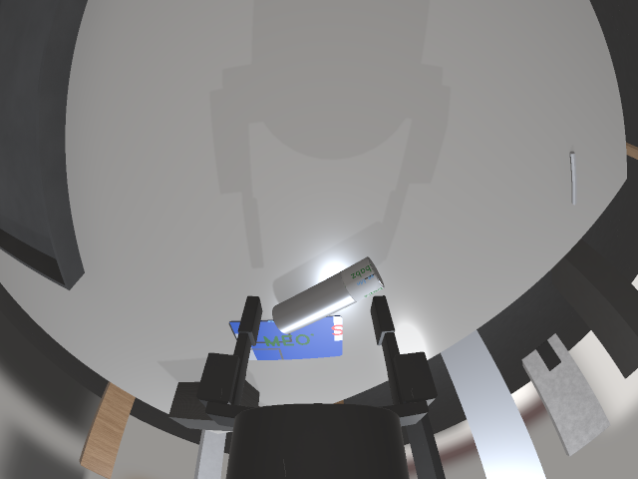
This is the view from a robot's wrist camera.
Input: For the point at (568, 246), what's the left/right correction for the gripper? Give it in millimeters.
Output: Right 248 millimeters.
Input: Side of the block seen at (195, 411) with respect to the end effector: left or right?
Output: Left.
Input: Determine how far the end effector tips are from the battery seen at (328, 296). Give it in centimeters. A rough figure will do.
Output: 1 centimeter.
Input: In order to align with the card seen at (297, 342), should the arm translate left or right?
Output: Left.
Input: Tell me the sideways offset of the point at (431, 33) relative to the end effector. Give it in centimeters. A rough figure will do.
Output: Right 6 centimeters.
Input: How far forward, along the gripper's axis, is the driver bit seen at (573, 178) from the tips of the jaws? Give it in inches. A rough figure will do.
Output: 1 inch.
